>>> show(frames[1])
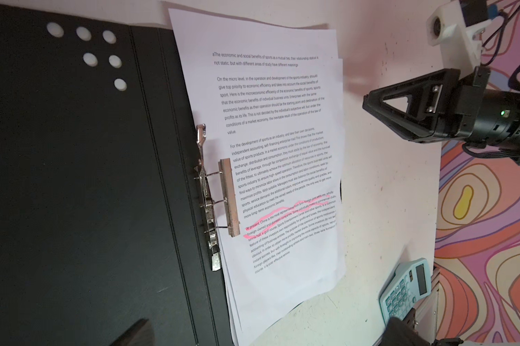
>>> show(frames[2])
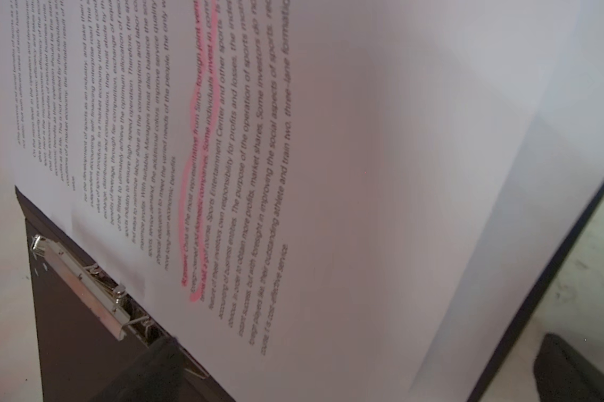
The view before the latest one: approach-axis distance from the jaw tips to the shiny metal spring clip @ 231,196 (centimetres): 13.2
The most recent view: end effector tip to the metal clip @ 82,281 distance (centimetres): 17.0
